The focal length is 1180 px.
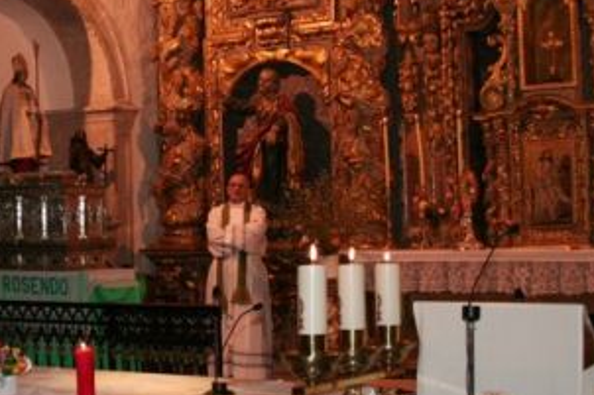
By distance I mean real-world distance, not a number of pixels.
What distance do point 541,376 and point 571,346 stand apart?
6.5 inches

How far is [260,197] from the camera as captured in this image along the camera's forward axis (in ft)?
47.5

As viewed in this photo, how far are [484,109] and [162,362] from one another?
665cm

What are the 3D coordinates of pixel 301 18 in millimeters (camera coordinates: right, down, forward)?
(49, -2161, 14350)

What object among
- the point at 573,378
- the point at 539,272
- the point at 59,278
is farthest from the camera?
the point at 539,272

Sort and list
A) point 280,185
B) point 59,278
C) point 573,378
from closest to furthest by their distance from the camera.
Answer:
point 573,378, point 59,278, point 280,185

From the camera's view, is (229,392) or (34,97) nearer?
(229,392)

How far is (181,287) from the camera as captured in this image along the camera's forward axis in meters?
14.1

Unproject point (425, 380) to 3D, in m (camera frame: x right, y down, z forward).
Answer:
(0.48, 0.69, 4.51)

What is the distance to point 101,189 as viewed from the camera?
1047 centimetres

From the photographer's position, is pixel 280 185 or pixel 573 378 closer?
pixel 573 378

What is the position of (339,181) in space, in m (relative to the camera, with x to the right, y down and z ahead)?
(0.48, -0.18, 13.74)

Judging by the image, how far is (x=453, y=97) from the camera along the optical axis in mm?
13459

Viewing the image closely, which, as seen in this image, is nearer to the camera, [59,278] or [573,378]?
[573,378]

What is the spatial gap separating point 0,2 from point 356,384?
11553 mm

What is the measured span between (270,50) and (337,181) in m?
1.94

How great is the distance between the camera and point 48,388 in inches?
203

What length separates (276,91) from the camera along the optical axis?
14.5 m

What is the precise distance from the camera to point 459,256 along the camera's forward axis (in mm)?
11975

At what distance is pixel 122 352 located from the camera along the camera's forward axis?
7997 millimetres

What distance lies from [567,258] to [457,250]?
4.68 ft

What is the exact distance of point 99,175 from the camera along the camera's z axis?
1321cm

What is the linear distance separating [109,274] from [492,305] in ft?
19.6
